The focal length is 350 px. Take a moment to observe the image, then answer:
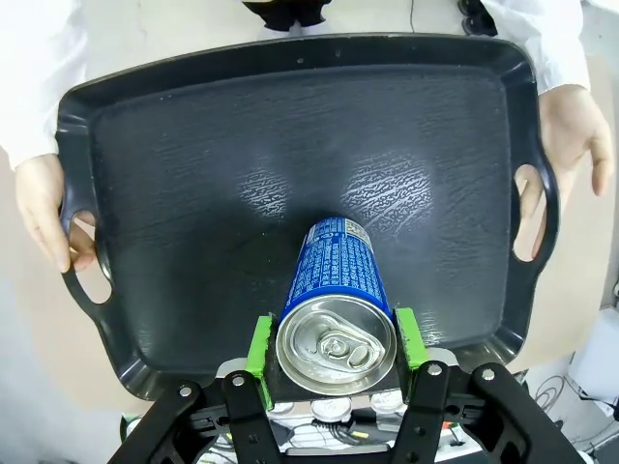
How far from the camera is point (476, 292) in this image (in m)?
0.310

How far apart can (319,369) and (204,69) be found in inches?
8.87

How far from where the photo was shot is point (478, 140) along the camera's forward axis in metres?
0.272

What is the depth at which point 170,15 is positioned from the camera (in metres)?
1.144

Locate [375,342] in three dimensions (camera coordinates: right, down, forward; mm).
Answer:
(27, 43, 132)

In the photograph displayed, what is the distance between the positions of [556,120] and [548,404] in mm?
2343

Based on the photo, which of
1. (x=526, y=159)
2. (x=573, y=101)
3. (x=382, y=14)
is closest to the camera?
(x=573, y=101)

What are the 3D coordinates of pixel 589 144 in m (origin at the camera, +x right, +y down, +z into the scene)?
(0.237, -0.076, 0.220)

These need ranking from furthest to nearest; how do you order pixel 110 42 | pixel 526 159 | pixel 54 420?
pixel 54 420 > pixel 110 42 > pixel 526 159

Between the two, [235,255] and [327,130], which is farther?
[235,255]

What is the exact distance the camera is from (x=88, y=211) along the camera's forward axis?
280mm

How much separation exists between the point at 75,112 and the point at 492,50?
1.181 ft

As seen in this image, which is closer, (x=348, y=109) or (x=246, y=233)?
(x=348, y=109)

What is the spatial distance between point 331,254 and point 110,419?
7.476 feet

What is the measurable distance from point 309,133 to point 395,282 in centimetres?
14.9

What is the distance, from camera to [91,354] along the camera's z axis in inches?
21.17

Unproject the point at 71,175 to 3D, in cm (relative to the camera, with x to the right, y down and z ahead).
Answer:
(-21.3, -5.3, 26.1)

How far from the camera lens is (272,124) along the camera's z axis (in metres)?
0.268

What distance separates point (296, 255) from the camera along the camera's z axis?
0.296m

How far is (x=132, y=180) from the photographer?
0.914 ft

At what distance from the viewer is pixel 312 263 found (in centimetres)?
18.3

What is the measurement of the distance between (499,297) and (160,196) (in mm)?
336

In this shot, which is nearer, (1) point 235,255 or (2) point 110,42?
(1) point 235,255
